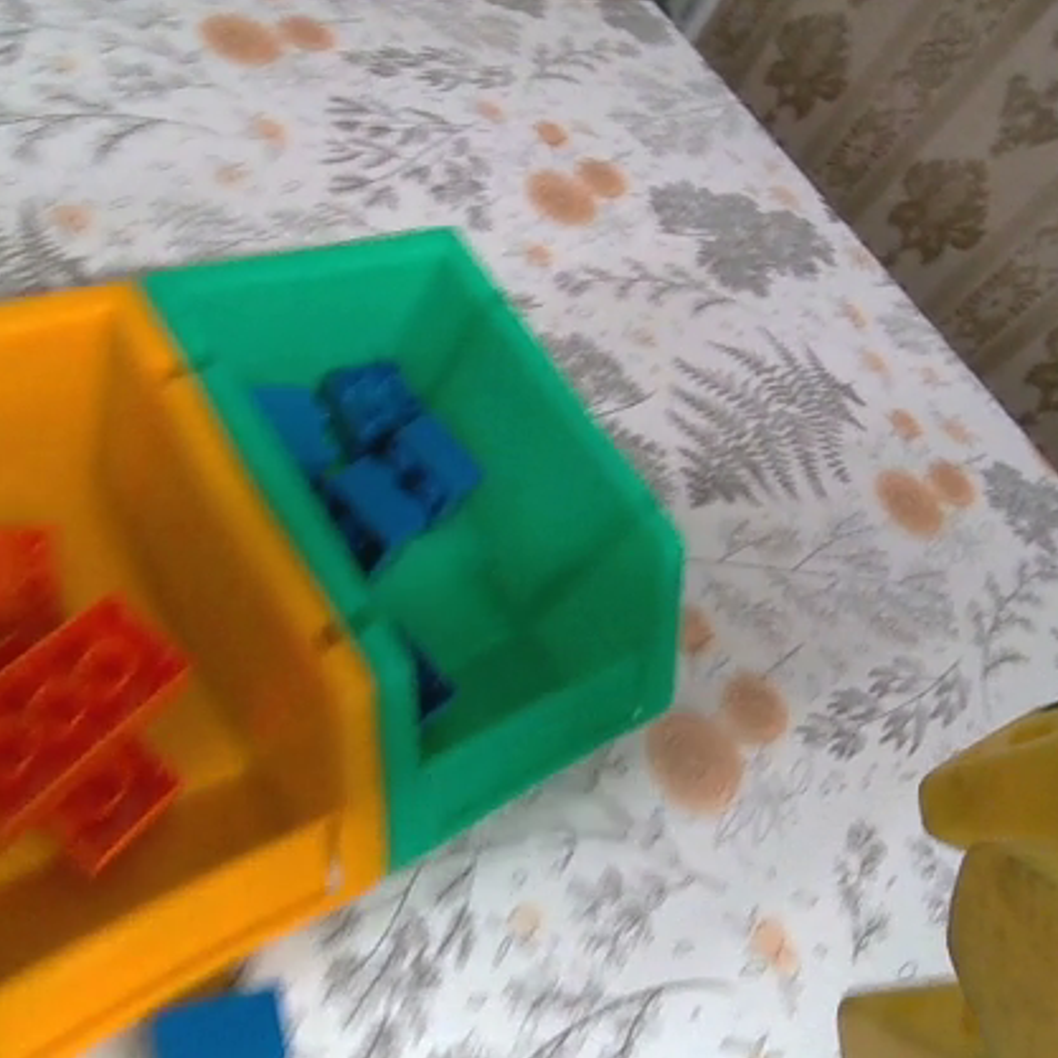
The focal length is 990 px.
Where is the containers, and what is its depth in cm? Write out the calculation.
Position in the image: (546, 468)
Endpoints: (340, 248), (565, 767)
Size in the image = √((565 − 340)² + (767 − 248)²) = 566 px
Physical size ≈ 18.1 cm
Depth = focal length × physical size ÷ size in the image = 990 × 18.1 ÷ 566 = 31.7 cm
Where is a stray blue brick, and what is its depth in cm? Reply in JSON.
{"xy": [222, 1046], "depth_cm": 23.5}
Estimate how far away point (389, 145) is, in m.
0.493
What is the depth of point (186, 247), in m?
0.408
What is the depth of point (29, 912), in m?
0.258
